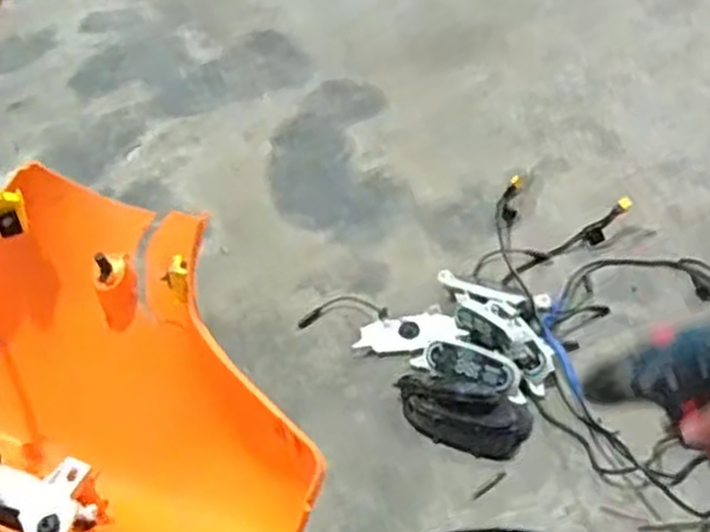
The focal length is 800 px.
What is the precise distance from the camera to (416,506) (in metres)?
0.914

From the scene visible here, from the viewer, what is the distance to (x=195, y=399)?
387 millimetres

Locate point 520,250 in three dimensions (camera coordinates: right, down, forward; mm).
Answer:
(241, -23, 1166)

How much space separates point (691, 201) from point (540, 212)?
22.9cm

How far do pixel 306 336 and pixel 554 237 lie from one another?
39.5 centimetres

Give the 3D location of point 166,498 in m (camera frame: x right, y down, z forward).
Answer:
(-0.087, 0.107, 0.369)

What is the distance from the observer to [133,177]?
1.354 metres

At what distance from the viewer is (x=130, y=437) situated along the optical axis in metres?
0.397

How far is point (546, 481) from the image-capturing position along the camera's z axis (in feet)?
3.075

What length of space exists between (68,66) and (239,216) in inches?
24.14

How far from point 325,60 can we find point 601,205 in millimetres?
622

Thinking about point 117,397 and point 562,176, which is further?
point 562,176

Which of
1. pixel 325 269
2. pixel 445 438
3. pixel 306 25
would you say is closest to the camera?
pixel 445 438

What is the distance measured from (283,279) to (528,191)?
0.411 m

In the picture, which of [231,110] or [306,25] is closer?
[231,110]

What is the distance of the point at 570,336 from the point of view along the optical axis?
41.46 inches

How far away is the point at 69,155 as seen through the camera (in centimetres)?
139.5

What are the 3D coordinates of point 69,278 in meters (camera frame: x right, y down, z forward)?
(-0.152, 0.007, 0.423)

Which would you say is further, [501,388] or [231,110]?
[231,110]

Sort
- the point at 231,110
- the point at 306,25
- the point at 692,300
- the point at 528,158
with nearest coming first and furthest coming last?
the point at 692,300, the point at 528,158, the point at 231,110, the point at 306,25

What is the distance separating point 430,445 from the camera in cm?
96.8

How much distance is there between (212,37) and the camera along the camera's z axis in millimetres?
1625

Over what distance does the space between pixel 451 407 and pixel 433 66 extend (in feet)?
2.537
